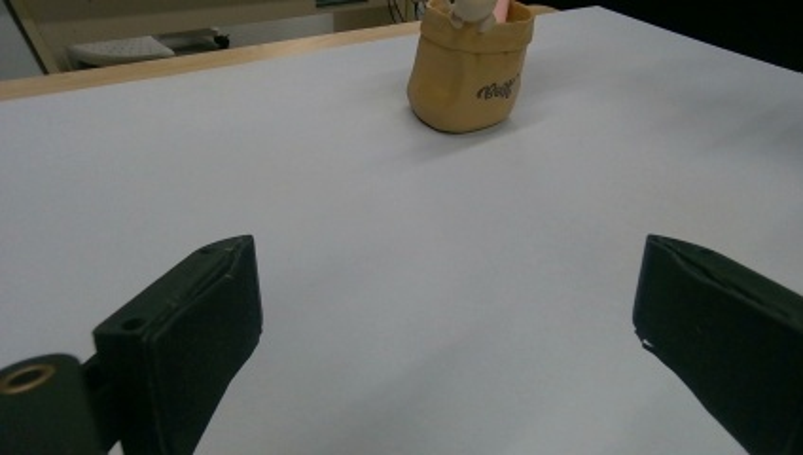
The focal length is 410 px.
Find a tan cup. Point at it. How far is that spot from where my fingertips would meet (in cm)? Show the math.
Where the fingertips would meet: at (437, 255), depth ≈ 11.4 cm
Tan cup: at (464, 82), depth ≈ 27.8 cm
Forward = object depth − fingertip depth = 27.8 − 11.4 = 16.4 cm
Right of the fingertips ≈ 3.3 cm
Down from the fingertips ≈ -10.6 cm
Total distance = √(forward² + right² + down²) = √(16.4² + 3.3² + (-10.6)²) = 19.8 cm
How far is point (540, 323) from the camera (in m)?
0.187
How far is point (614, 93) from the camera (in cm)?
38.3
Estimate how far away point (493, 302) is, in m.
0.194
